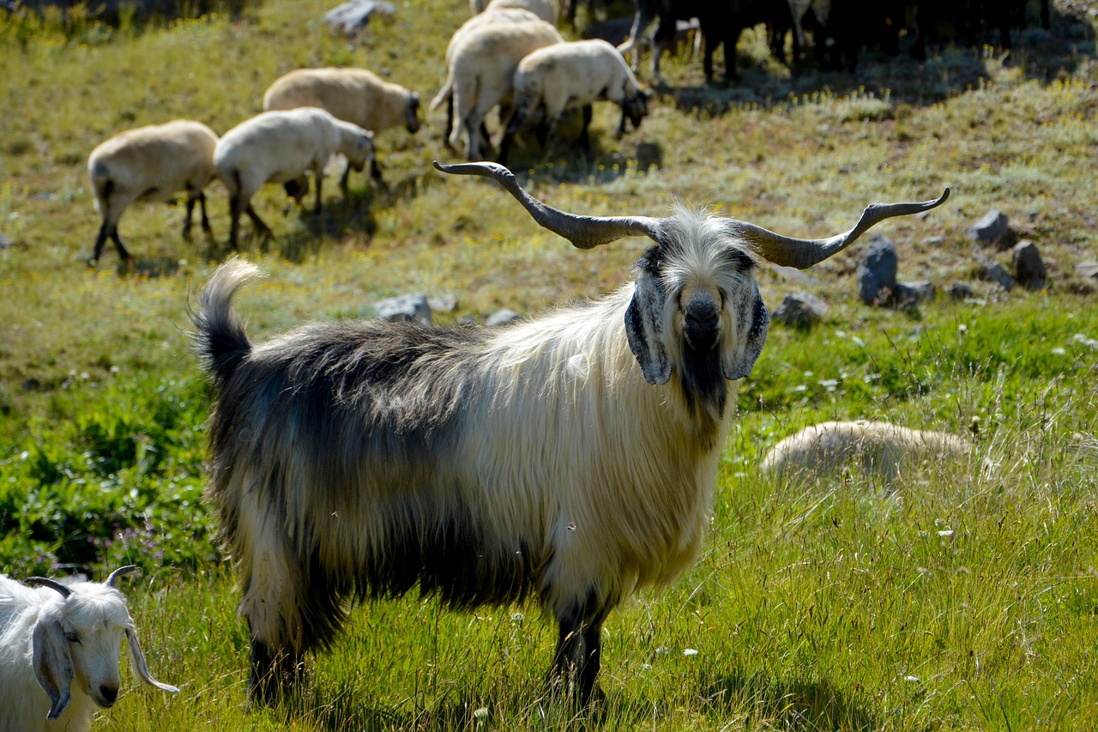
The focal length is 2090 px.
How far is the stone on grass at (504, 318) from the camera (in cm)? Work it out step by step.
Endpoints: (484, 321), (520, 315)
Actual size ~ 33.8 cm
Apparent size = sqrt((520 - 484)**2 + (321 - 315)**2) = 36 px
Distance = focal length * actual size / apparent size = 2090 * 33.8 / 36 = 1962.3 cm
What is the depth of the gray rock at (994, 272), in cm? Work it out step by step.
Endpoints: (979, 266), (1016, 282)
Actual size ~ 36.4 cm
Apparent size = sqrt((1016 - 979)**2 + (282 - 266)**2) = 40 px
Distance = focal length * actual size / apparent size = 2090 * 36.4 / 40 = 1901.9 cm
